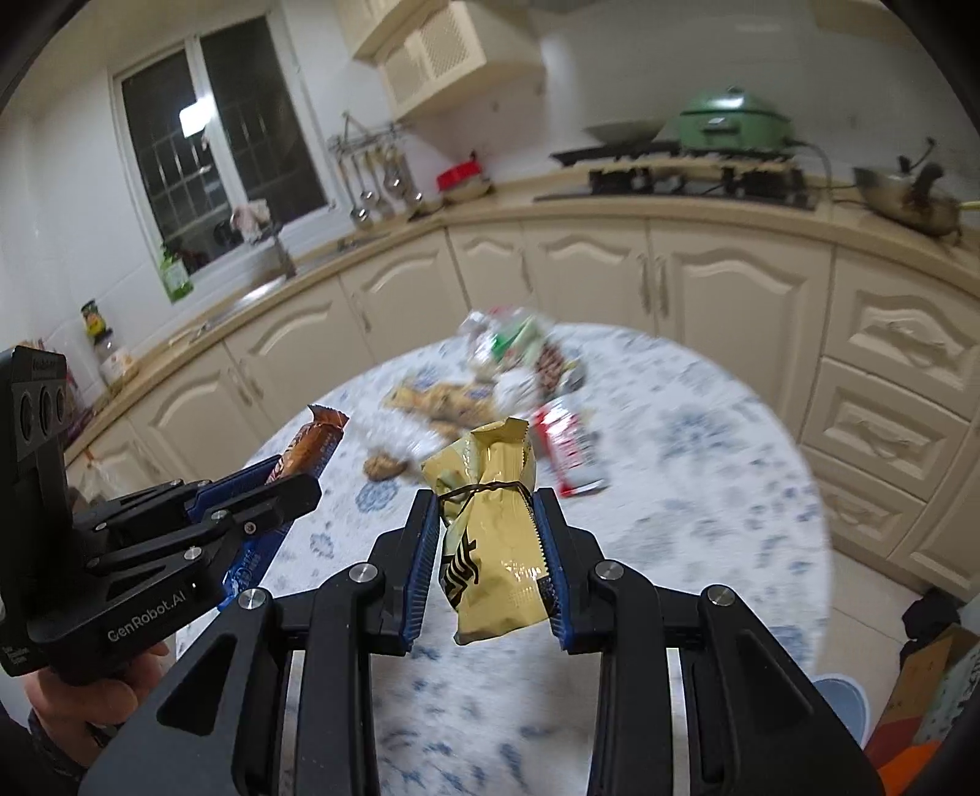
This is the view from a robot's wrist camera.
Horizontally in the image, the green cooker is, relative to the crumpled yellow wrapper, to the right.
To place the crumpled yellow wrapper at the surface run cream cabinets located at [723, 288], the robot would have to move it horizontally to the right in the image.
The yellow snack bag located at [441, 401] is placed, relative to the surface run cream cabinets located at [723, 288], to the left in this shot.
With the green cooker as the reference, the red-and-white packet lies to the left in the picture.
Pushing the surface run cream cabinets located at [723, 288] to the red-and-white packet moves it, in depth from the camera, closer
